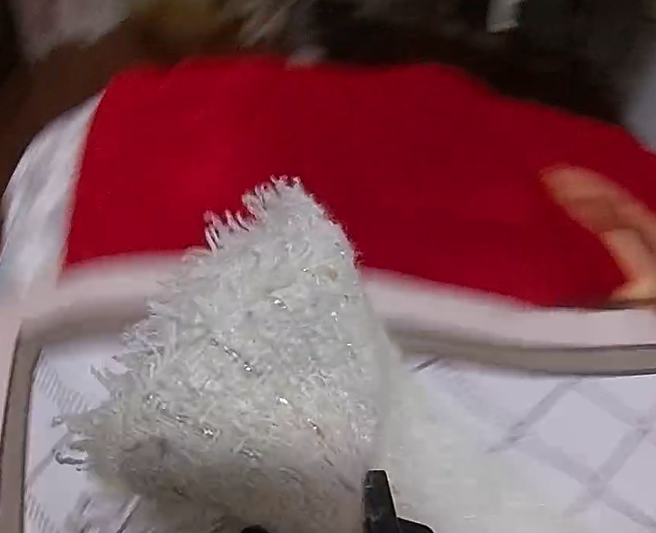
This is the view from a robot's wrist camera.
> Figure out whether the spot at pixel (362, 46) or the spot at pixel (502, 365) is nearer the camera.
the spot at pixel (502, 365)
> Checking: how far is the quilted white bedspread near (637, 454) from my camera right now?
about 20.4 centimeters
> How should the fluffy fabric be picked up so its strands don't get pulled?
Grip it gently, without tugging
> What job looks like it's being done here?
Handling or folding fabric
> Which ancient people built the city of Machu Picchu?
The Inca built Machu Picchu.
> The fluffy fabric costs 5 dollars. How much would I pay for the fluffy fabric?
5 dollars
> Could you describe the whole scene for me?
A fluffy white piece of fabric with shiny threads stands up in the middle, over a white surface with a grey crisscross pattern. Behind it is a bright red cloth, with part of a hand at the right. The background is dark and blurry.
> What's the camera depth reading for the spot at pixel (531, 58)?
about 139.2 centimeters
